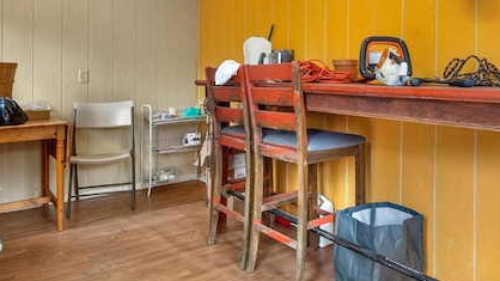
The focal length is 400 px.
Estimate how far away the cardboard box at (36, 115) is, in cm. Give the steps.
Opposite edges: (25, 113), (51, 113)
Real span ~ 16.8 cm
Apparent span = 51 - 25 = 26 px
Distance = focal length * real span / apparent span = 400 * 16.8 / 26 = 258.5 cm
